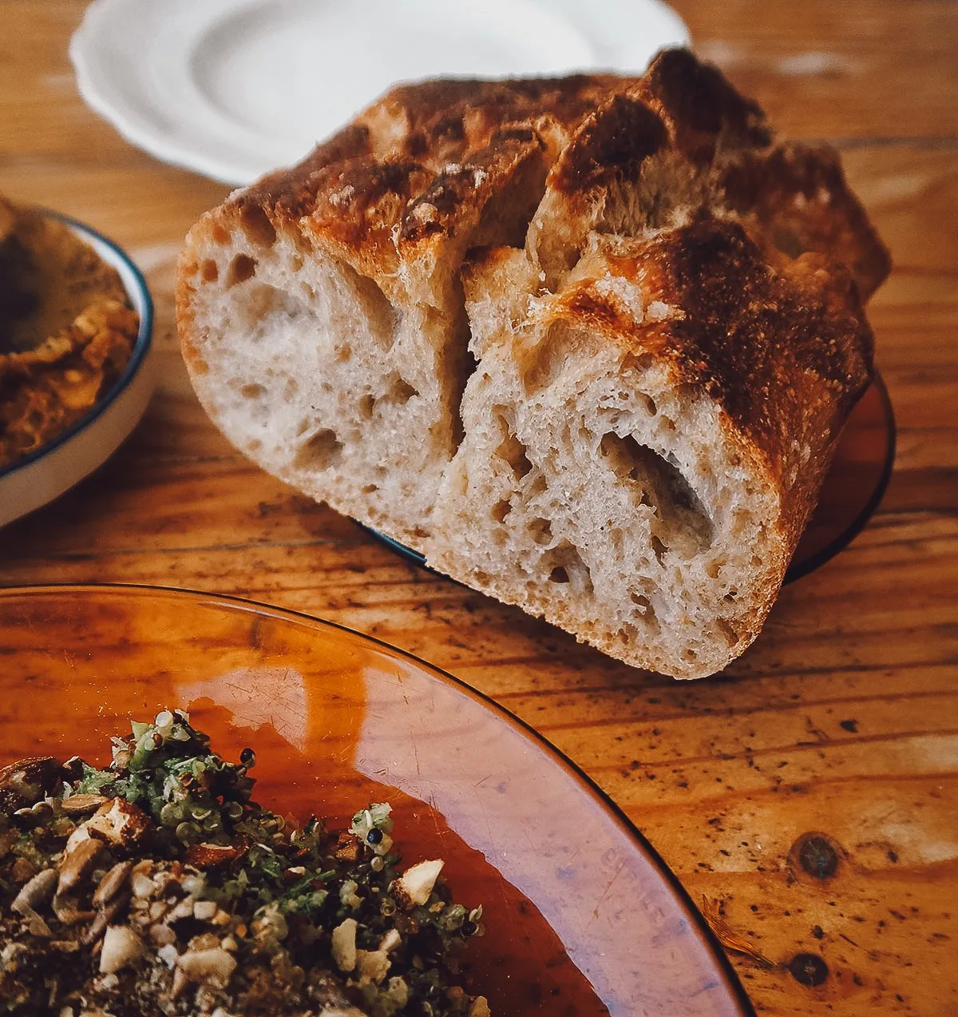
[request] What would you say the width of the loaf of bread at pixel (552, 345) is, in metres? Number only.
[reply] 0.152
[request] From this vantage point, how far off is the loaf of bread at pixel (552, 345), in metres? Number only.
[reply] 0.344
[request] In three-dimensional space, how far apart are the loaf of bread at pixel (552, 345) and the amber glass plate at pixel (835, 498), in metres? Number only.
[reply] 0.097
